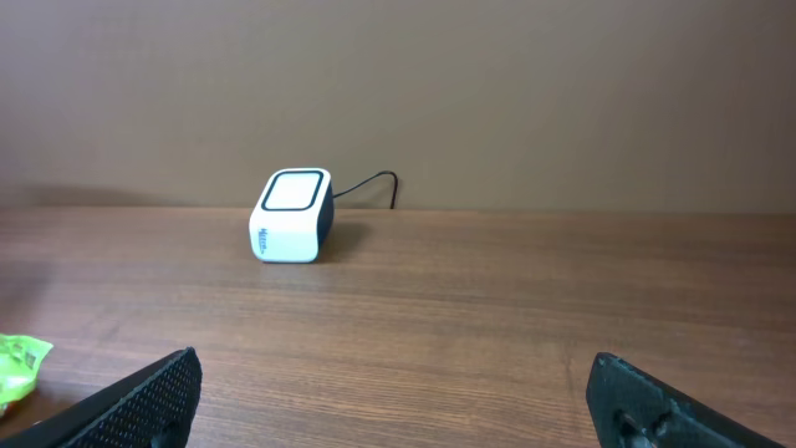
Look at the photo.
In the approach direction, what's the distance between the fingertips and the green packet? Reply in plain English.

173 millimeters along the approach axis.

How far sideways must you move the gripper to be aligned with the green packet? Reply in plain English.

My estimate is 296 millimeters to the left.

